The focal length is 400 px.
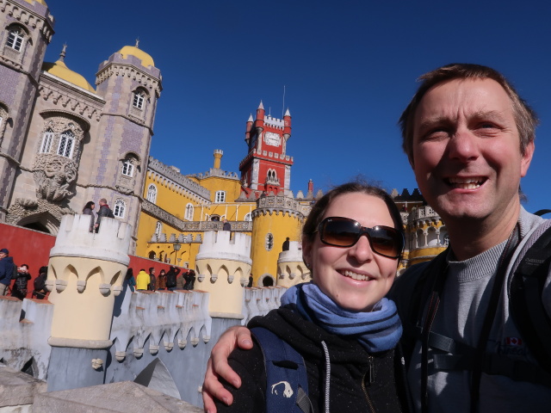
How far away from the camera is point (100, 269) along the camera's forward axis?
7090mm

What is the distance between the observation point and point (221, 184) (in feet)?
144

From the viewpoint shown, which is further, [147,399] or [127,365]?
[127,365]

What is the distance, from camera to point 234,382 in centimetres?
152

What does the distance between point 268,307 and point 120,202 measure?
13871 millimetres

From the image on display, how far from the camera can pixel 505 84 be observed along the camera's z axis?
5.97ft

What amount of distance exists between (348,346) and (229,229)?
951cm

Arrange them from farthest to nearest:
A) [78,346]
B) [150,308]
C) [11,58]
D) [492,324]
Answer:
[11,58], [150,308], [78,346], [492,324]

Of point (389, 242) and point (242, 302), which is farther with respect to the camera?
point (242, 302)

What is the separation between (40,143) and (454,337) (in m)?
23.1

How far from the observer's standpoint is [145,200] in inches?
1187

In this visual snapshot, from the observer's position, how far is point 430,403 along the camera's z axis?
174 cm

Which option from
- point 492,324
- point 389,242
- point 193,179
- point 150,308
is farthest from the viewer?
point 193,179

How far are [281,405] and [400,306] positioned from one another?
109 cm

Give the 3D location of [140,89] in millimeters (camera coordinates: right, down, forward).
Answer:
(-8473, -7336, 24922)

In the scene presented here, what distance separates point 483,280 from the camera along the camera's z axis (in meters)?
1.72

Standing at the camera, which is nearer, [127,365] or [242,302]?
[127,365]

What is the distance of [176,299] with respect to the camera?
918cm

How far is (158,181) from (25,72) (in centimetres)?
1597

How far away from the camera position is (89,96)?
2291 centimetres

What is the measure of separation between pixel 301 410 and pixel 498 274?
962 millimetres

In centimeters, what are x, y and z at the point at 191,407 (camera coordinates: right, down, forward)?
(-48, 115, 226)

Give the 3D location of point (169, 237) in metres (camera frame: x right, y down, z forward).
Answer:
(-8.44, 2.50, 31.47)
